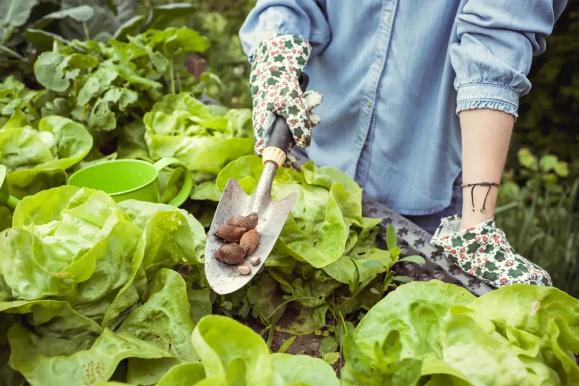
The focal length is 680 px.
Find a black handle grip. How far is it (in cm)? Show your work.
Position in the image: (282, 126)
Opposite edges: (276, 147), (305, 73)
Apparent span = sqrt((305 - 276)**2 + (147 - 73)**2) = 79 px
Physical span ~ 10.7 cm
Distance = focal length * physical span / apparent span = 680 * 10.7 / 79 = 92.1 cm
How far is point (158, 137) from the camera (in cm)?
109.7
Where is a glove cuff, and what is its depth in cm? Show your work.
Position in the image: (283, 52)
Opposite edges: (255, 52), (309, 53)
Apparent span = sqrt((309 - 255)**2 + (53 - 52)**2) = 54 px
Physical span ~ 7.7 cm
Distance = focal length * physical span / apparent span = 680 * 7.7 / 54 = 97.0 cm
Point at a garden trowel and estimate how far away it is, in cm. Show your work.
Position in the image: (248, 207)
Opposite edges: (220, 293), (306, 74)
Apparent span = sqrt((306 - 220)**2 + (293 - 74)**2) = 235 px
Physical span ~ 30.1 cm
Distance = focal length * physical span / apparent span = 680 * 30.1 / 235 = 87.1 cm
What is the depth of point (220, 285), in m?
0.79
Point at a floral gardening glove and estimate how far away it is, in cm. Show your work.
Position in the image: (282, 90)
Opposite edges: (279, 34), (298, 146)
Apparent span = sqrt((298 - 279)**2 + (146 - 34)**2) = 114 px
Physical span ~ 15.7 cm
Distance = focal length * physical span / apparent span = 680 * 15.7 / 114 = 93.6 cm
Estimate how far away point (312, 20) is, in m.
1.04
